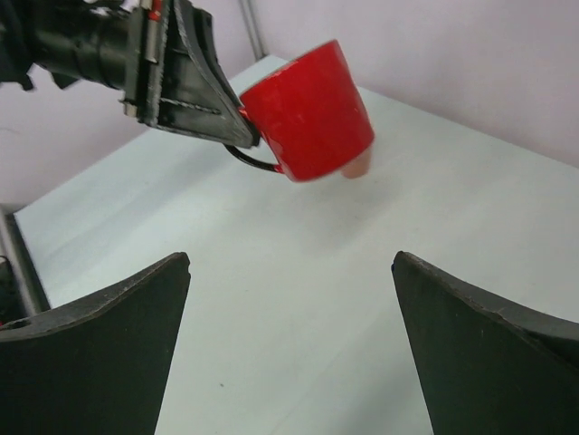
<question>Is the red mug within a radius of 10 centimetres around the gripper fingertips?</question>
<answer>No</answer>
